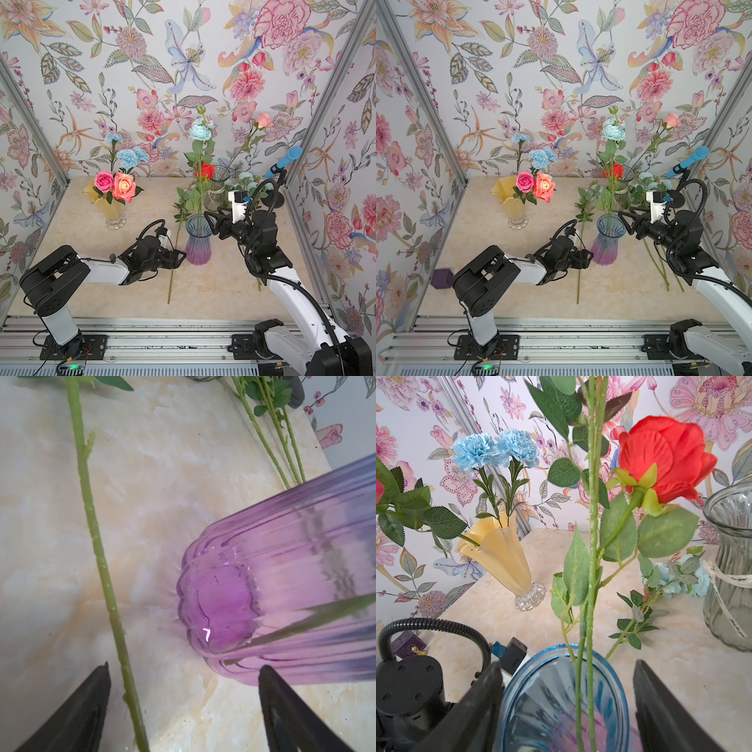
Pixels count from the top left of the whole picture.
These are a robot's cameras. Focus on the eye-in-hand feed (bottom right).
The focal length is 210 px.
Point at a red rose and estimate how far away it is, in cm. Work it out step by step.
Pixel: (663, 457)
Edge pixels: (618, 460), (717, 460)
Size in pixels = 717 - 618 = 99 px
True size ≈ 7.6 cm
Distance from the camera = focal length · true size / size in pixels = 210 · 7.6 / 99 = 16.1 cm
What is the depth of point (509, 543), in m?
0.47
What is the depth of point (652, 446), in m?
0.16
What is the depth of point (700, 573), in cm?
38.6
